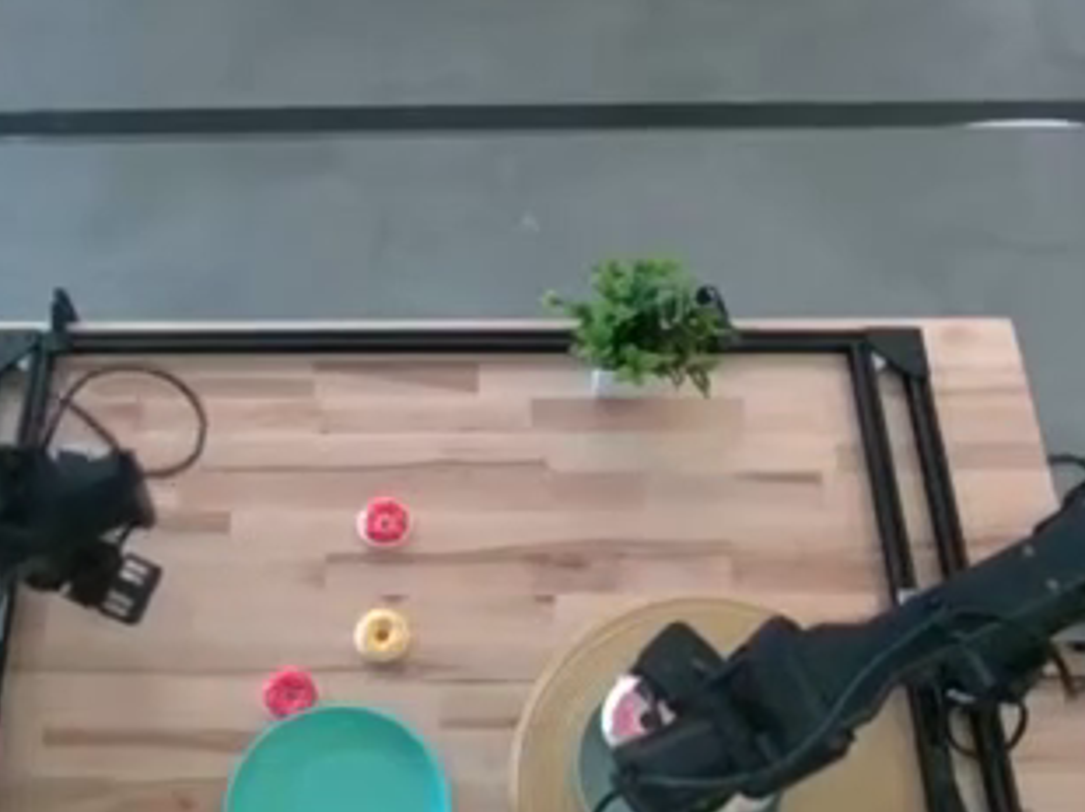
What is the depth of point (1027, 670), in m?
0.881
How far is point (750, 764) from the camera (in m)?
0.694
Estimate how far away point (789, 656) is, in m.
0.670
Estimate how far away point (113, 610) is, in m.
0.935
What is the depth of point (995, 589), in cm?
64.5
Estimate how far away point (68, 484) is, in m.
0.832
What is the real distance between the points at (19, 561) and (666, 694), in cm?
49.1
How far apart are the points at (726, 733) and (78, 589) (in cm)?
56.2
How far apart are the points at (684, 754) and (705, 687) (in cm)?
4.5
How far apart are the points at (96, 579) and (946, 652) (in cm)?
65.4
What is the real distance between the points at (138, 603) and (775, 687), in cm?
52.5
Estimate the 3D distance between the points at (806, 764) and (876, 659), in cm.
7.5
